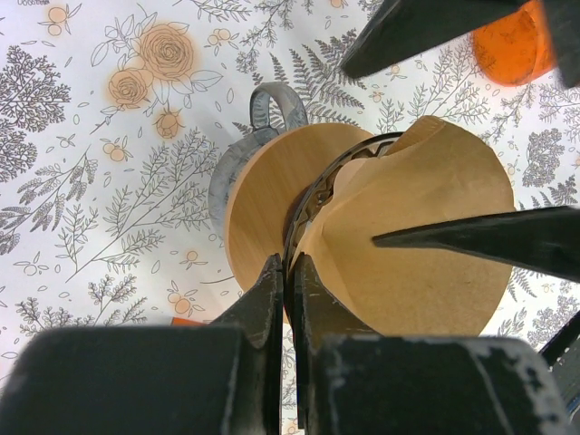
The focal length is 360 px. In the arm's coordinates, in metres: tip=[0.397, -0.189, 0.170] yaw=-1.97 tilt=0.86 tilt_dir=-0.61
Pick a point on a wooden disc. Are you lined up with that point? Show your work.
Wooden disc: at (276, 176)
Spot straight below the gripper: (274, 253)
Offset right in the image ≈ 0.001 m
Offset up in the image ≈ 0.041 m
Image right, in the arm's axes = (cos(yaw), sin(yaw)) = (cos(-1.97), sin(-1.97)) = (-0.389, -0.921)
Image up, in the arm's axes = (-sin(yaw), cos(yaw)) = (0.921, -0.389)
Move = offset right * image right + offset up * image up = 0.001 * (-0.389, -0.921) + 0.041 * (0.921, -0.389) = (0.037, -0.017) m
Goal = tip + move = (0.397, -0.189) + (0.037, -0.017) = (0.434, -0.206) m
Length of the move = sqrt(0.037^2 + (-0.017)^2) = 0.041 m
Lined up (within 0.02 m)? 0.041 >= 0.02, so no
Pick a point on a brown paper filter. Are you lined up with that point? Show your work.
Brown paper filter: at (439, 174)
Spot straight below the gripper: (274, 253)
Offset right in the image ≈ 0.063 m
Offset up in the image ≈ 0.039 m
Image right, in the arm's axes = (cos(yaw), sin(yaw)) = (cos(-1.97), sin(-1.97)) = (-0.389, -0.921)
Image up, in the arm's axes = (-sin(yaw), cos(yaw)) = (0.921, -0.389)
Move = offset right * image right + offset up * image up = 0.063 * (-0.389, -0.921) + 0.039 * (0.921, -0.389) = (0.011, -0.073) m
Goal = tip + move = (0.397, -0.189) + (0.011, -0.073) = (0.408, -0.262) m
Length of the move = sqrt(0.011^2 + (-0.073)^2) = 0.074 m
Lined up (within 0.02 m)? 0.074 >= 0.02, so no
